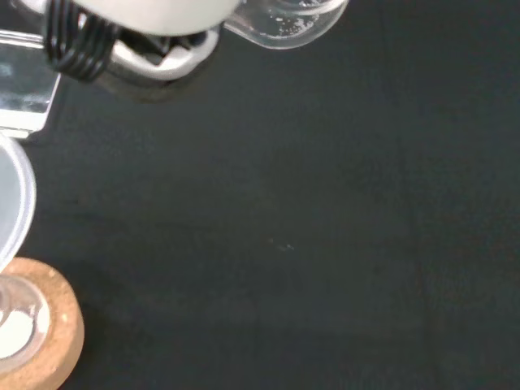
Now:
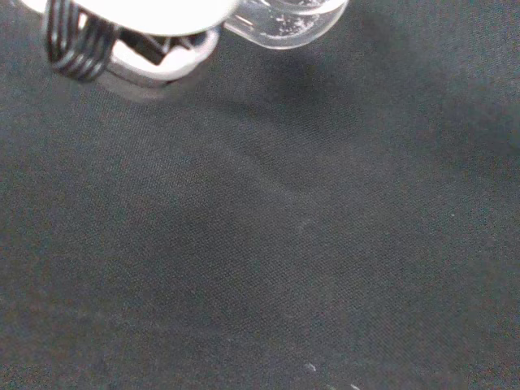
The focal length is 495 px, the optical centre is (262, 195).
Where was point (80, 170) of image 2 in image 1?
[170, 176]
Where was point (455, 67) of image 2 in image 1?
[323, 125]
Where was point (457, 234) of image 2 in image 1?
[329, 189]
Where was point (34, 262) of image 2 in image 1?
[160, 210]
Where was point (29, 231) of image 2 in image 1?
[155, 200]
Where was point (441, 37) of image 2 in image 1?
[315, 113]
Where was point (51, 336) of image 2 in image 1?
[171, 235]
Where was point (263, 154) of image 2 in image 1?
[244, 165]
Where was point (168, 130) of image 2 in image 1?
[203, 159]
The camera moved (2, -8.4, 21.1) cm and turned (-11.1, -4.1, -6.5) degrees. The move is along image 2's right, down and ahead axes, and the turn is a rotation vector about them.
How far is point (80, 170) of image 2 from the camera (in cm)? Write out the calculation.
Match in image 1: (170, 176)
Lens distortion: small
Corrected for the turn = (170, 176) rotated by (11.1, 4.1, 6.5) degrees = (212, 70)
Parallax in x = 212 - 80 = 132 px
Pixels from centre = 212 - 262 = -50 px
Depth = (focal length × move right - pixels from centre × move ahead) / parallax = (495 × 2 - (-50) × 21.1) / 132 = (990 - (-1055)) / 132 = 2045 / 132 = 15.5 cm
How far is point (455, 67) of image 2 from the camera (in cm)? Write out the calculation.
Match in image 1: (323, 125)
Lens distortion: small
Corrected for the turn = (323, 125) rotated by (11.1, 4.1, 6.5) degrees = (377, 32)
Parallax in x = 377 - 455 = -78 px
Pixels from centre = 377 - 262 = 115 px
Depth = (focal length × move right - pixels from centre × move ahead) / parallax = (495 × 2 - 115 × 21.1) / (-78) = (990 - 2426.5) / (-78) = -1436.5 / (-78) = 18.4 cm
